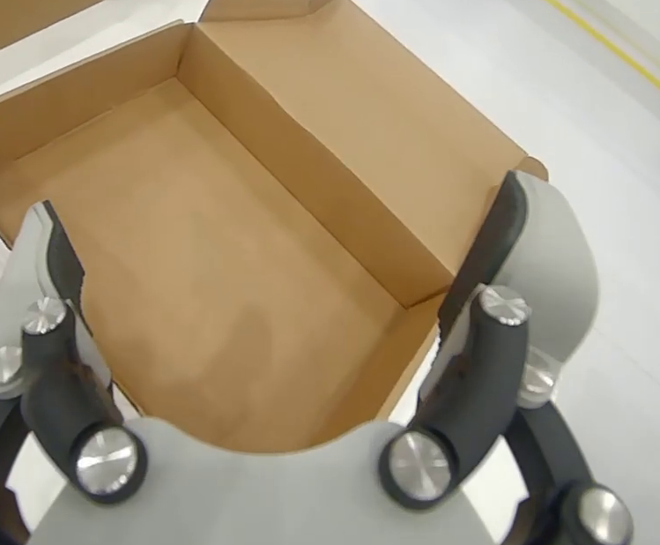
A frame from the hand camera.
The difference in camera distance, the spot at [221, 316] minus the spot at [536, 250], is two hundred twenty-five millimetres.
